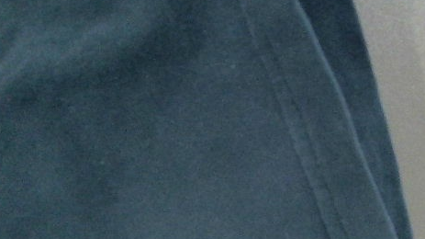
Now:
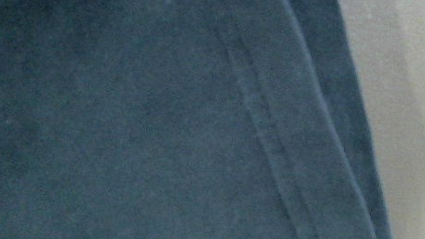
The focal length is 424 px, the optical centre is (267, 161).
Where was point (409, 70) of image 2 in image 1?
out of view
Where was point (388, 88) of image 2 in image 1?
[413, 131]
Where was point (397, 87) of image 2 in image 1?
[421, 130]
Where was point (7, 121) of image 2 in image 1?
[104, 159]
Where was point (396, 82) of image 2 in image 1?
[419, 125]
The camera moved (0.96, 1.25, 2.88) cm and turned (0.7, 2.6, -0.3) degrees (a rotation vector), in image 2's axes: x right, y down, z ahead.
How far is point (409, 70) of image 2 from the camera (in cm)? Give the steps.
Match in image 1: out of view, so can't triangulate
Depth by eye ≈ 12.2 cm
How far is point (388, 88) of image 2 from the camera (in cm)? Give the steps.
Match in image 1: (413, 131)
Lens distortion: small
With the camera's turn undone = (413, 131) rotated by (-0.7, -2.6, 0.3) degrees = (392, 137)
Shift in y = 137 − 88 = 49 px
Pixels from centre = 137 − 161 = -24 px
Depth = (focal length × move down − pixels from centre × move ahead) / shift = (424 × 1.25 − (-24) × 2.88) / 49 = (530 − (-69.12)) / 49 = 599.12 / 49 = 12.2 cm
